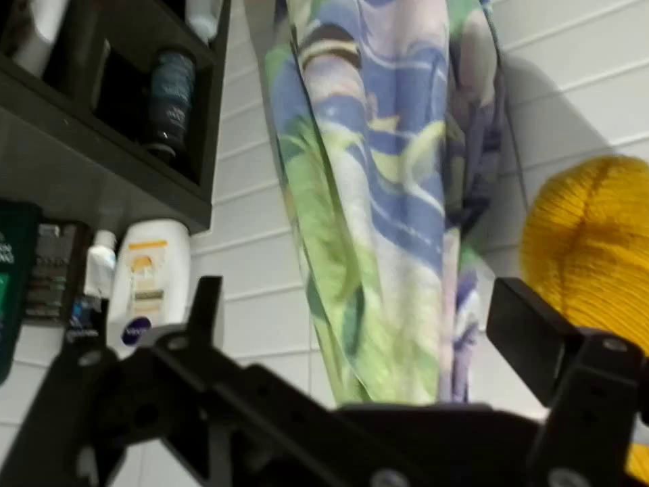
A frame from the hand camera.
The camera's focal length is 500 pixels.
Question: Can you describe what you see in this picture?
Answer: A colorful patterned cloth hangs against a white panelled wall, with a dark shelf and toiletry bottles on the left, a yellow knitted item on the right, and my black gripper at the bottom.

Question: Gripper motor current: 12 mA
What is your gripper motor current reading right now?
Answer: 12 mA

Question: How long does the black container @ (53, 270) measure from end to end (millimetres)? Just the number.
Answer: 137

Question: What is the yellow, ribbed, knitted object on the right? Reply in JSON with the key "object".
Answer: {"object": "knitted beanie"}

